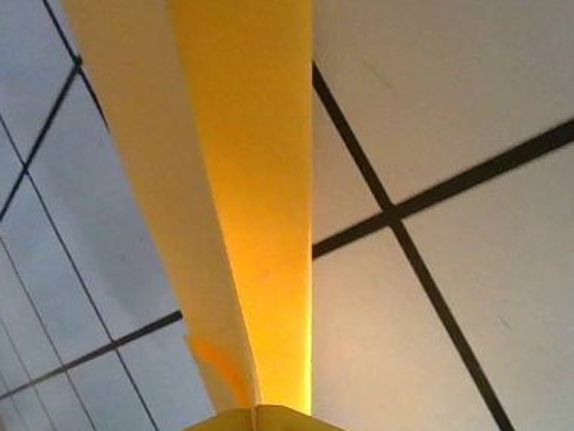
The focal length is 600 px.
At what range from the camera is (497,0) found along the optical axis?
4.15 inches

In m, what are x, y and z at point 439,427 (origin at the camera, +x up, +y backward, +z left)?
(-0.052, -0.151, -0.038)

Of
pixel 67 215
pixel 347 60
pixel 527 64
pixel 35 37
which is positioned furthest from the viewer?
pixel 67 215

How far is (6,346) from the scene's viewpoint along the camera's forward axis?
1.542 feet

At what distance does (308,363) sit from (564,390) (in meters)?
0.071

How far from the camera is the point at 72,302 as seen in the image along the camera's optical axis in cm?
31.6

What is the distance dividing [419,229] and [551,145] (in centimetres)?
3.5

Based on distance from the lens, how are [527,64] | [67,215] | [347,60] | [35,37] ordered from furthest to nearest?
[67,215], [35,37], [347,60], [527,64]

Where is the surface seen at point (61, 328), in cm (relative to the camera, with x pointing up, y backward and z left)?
(-6.6, -34.5, 13.3)

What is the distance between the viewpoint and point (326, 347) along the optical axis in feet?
0.565

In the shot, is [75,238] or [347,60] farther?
[75,238]

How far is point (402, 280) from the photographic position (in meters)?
0.143

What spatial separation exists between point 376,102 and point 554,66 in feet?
0.123

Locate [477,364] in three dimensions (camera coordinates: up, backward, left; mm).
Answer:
(-33, -136, -42)

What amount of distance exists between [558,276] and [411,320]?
0.039m

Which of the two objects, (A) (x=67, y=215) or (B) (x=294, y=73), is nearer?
(B) (x=294, y=73)

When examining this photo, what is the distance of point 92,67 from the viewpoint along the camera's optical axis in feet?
0.647

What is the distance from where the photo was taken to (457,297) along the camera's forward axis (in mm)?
134

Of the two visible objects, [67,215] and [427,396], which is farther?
[67,215]

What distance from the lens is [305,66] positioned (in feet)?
0.455

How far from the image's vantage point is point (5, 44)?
26.2 cm

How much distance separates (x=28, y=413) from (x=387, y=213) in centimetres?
46.3
